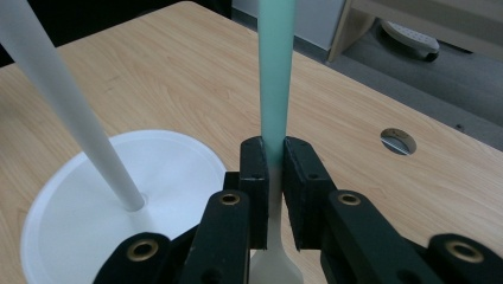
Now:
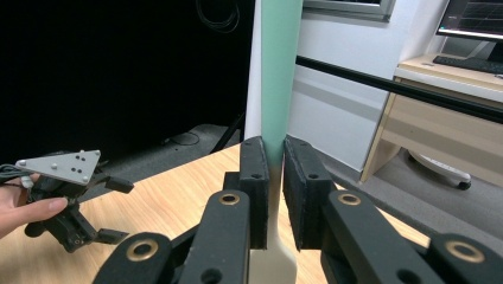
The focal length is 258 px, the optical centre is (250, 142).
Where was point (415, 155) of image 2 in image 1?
[387, 27]
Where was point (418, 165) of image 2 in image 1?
[389, 39]
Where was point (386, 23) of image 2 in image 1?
out of view
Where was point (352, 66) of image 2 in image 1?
out of view
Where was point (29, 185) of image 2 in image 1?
out of view
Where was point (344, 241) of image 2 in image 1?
on the gripper
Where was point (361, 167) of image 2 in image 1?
[328, 45]
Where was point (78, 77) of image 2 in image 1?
out of view
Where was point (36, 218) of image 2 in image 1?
out of view
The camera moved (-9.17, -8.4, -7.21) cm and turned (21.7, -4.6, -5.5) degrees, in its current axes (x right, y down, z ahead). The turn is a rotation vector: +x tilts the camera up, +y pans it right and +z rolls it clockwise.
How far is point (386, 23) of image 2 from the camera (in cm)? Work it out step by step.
Match in image 1: out of view, so can't triangulate
Depth ~ 120.2 cm
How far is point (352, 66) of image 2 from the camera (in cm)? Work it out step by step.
Match in image 1: out of view, so can't triangulate
Depth ~ 138.6 cm
